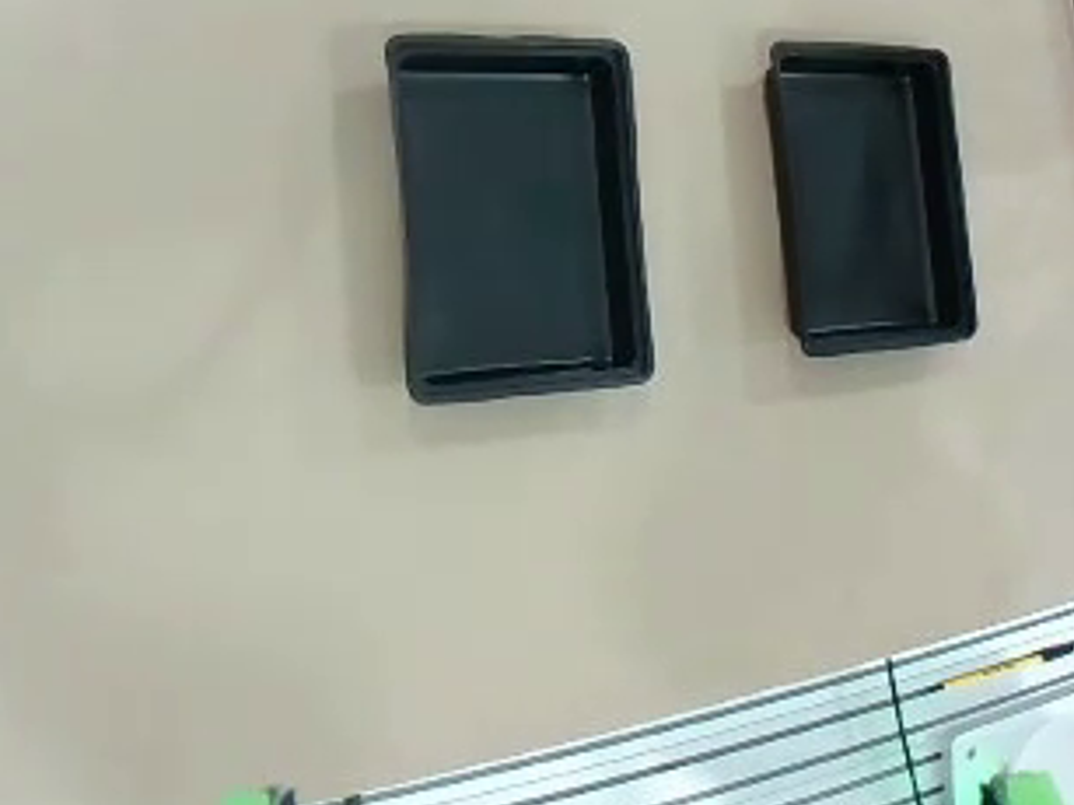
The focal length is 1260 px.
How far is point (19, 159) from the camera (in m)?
0.561
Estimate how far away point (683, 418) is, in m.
0.733
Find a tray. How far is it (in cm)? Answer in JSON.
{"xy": [512, 127], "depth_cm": 67.9}
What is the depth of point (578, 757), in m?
0.858
